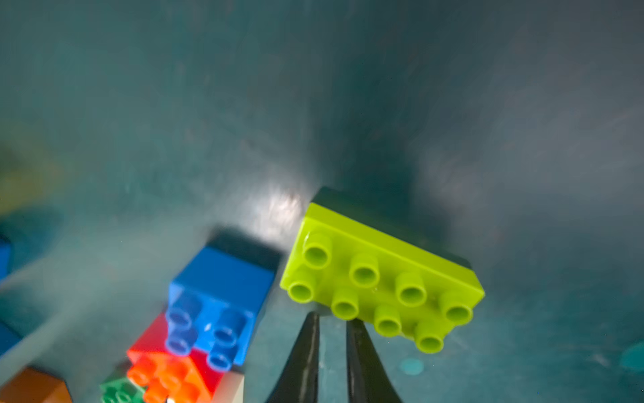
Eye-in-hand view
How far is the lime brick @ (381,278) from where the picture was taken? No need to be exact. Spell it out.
seventy-two millimetres

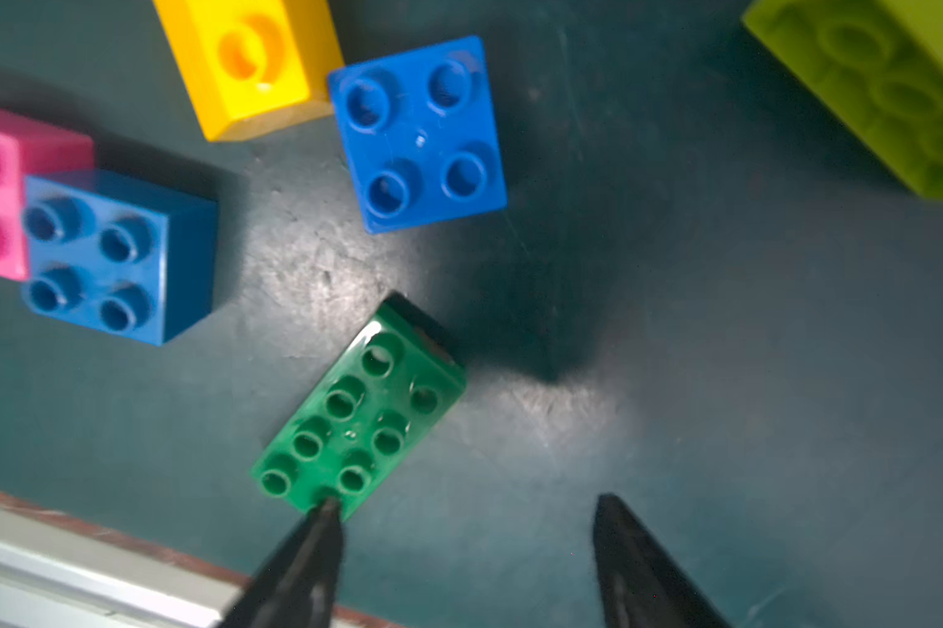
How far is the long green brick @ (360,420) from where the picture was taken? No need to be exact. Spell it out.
one hundred fourteen millimetres

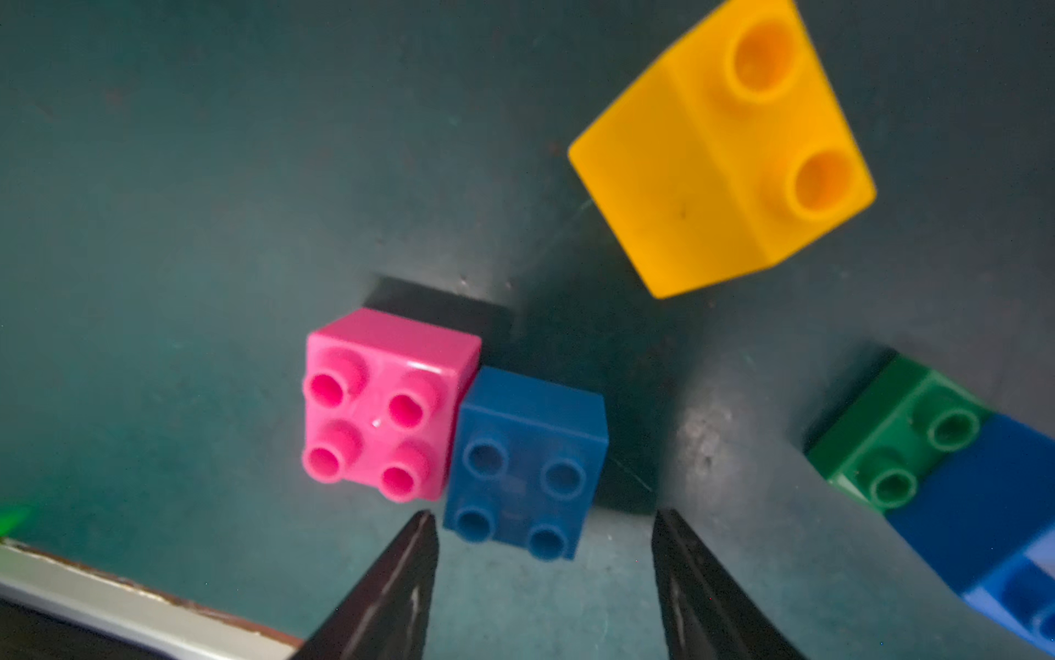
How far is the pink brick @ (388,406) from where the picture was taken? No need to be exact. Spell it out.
seventy-five millimetres

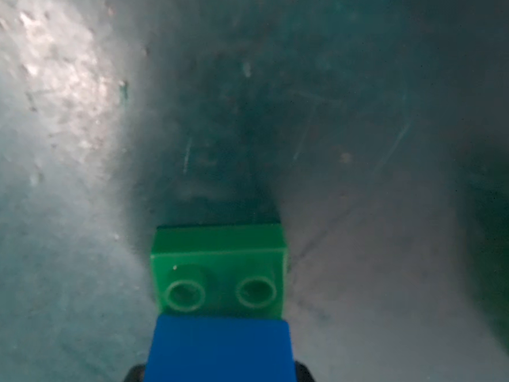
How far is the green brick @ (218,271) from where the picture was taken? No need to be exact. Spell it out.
eighty-nine millimetres

